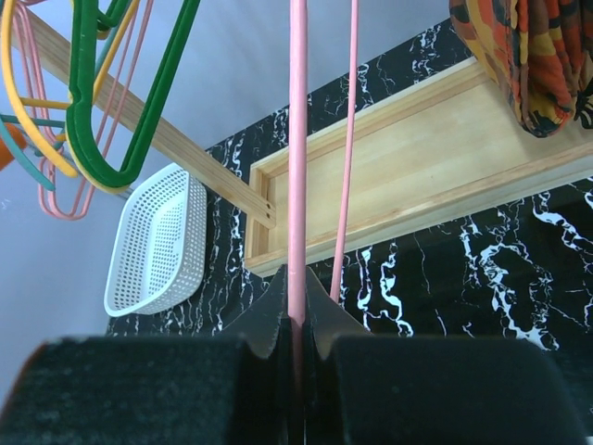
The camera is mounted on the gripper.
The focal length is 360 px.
camera range to the surface at x=257, y=172 ... 0.73 m
camera depth of the surface at x=372, y=22 ... 0.71 m
range to the surface at x=70, y=278 ... 0.92 m
range to the surface at x=573, y=158 ... 0.41 m
sensor-to-surface at x=181, y=243 distance ... 0.70 m
the surface at x=423, y=167 observed depth ... 0.57 m
